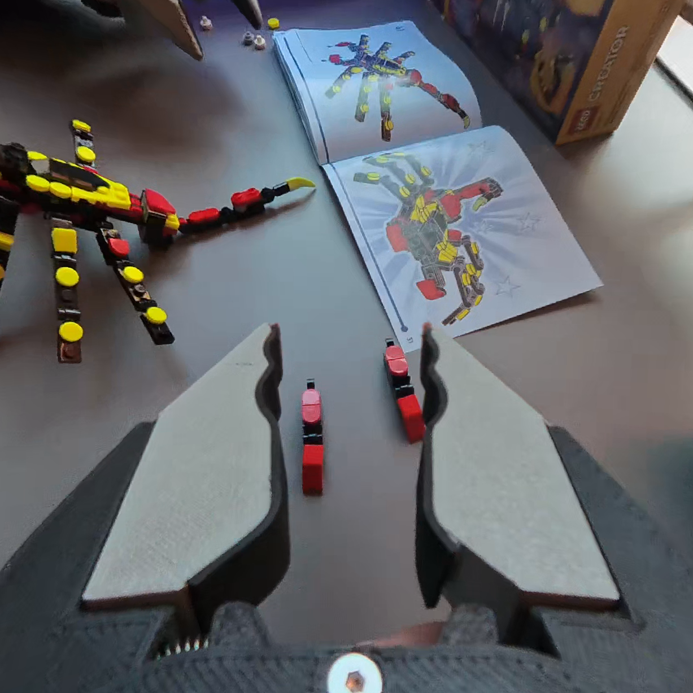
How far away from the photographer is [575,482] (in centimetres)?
7.9

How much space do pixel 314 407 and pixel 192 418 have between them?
0.313 ft

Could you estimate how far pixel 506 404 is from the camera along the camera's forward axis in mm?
98

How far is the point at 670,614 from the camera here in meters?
0.058

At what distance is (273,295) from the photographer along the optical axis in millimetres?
230

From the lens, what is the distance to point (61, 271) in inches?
7.65

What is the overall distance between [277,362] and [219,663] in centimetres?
8.0

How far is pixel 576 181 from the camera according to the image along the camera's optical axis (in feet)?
0.864

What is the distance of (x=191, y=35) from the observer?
26.8 cm

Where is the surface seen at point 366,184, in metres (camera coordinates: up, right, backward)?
(0.088, 0.011, -0.255)

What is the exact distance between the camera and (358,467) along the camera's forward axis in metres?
0.184

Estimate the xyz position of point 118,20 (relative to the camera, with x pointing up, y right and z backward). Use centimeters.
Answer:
(24.5, -17.2, -36.3)

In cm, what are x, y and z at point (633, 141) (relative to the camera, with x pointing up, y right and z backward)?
(12.2, 17.4, -27.9)

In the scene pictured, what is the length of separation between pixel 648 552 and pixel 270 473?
61 mm

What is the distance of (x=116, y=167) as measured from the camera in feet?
0.921

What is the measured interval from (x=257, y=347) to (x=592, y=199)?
225mm
